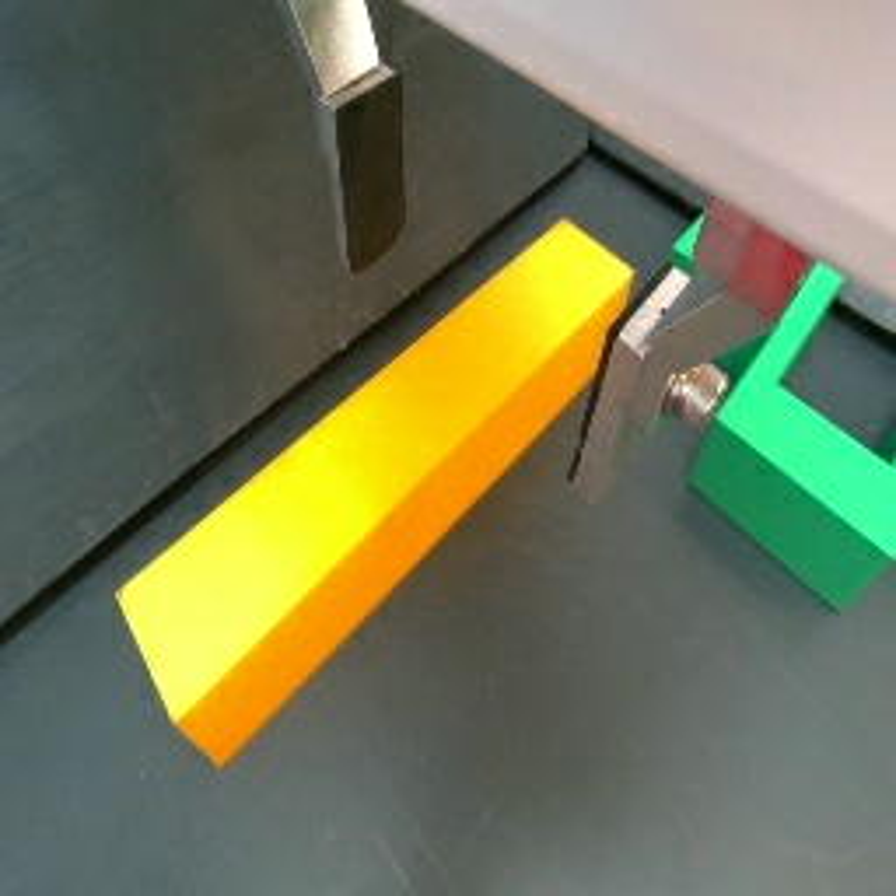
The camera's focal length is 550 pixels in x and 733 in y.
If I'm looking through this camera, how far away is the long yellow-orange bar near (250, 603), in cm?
15.3 centimetres
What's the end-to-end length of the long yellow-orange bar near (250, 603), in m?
0.195 metres
